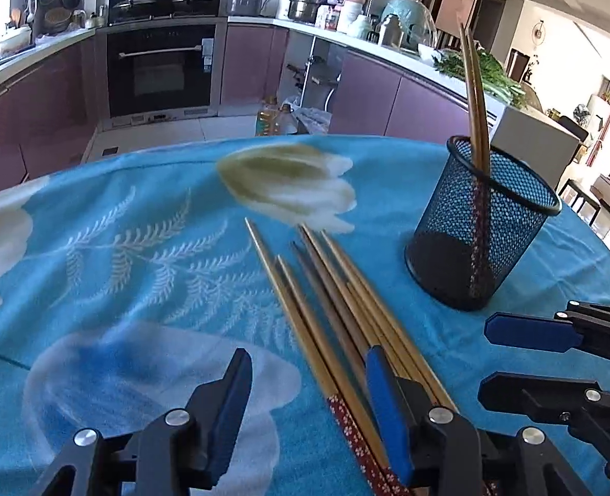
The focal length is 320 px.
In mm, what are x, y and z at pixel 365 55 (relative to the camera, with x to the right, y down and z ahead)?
(233, -764, 1096)

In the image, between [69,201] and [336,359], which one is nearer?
[336,359]

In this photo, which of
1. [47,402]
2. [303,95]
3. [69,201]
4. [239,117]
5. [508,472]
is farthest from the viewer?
[239,117]

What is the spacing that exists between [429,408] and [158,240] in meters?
0.187

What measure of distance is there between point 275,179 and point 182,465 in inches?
9.45

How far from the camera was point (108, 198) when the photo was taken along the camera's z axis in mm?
210

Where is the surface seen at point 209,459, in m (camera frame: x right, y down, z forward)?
(-0.024, 0.050, 0.063)

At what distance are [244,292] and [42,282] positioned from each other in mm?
135

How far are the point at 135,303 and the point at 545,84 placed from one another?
214.59 inches

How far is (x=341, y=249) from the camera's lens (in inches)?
8.93

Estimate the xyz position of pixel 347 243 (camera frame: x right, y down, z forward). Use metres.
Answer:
(0.031, -0.004, 0.234)

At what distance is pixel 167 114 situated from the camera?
2.042 m

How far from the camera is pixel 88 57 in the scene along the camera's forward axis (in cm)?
144.2

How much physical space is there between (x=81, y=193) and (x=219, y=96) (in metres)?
2.234

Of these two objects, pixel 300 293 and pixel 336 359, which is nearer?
pixel 336 359

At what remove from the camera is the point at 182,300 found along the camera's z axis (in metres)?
0.171

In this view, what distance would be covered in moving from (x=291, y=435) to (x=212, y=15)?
2.389 m

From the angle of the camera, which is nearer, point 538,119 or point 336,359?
point 336,359

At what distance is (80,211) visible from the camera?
0.652ft

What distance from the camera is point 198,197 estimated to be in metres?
0.233

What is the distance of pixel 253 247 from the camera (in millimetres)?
213

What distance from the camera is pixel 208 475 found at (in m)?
0.060

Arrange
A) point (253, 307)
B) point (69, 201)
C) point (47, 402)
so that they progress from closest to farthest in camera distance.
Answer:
point (47, 402)
point (253, 307)
point (69, 201)
